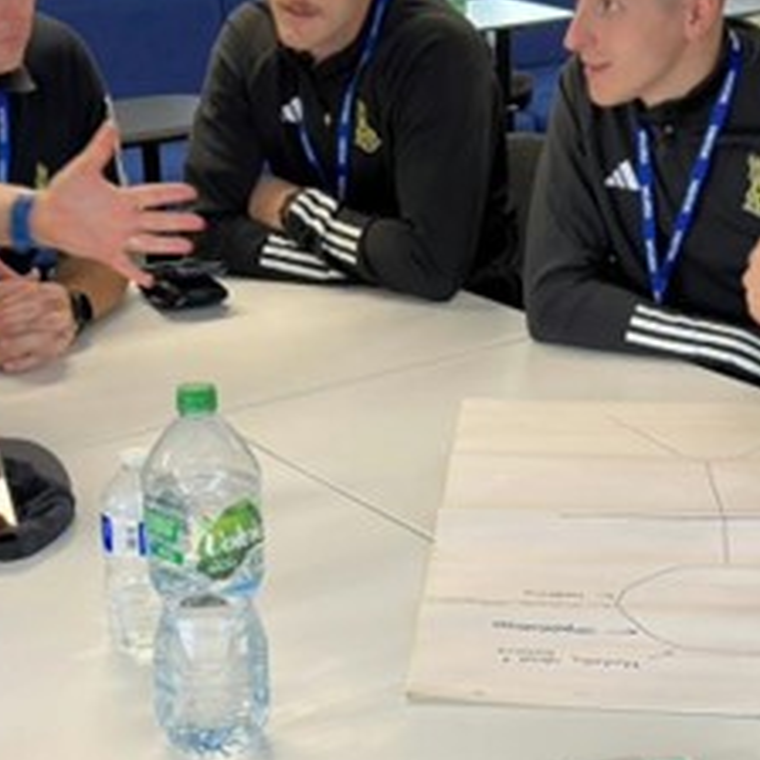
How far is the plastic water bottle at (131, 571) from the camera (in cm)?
176.4
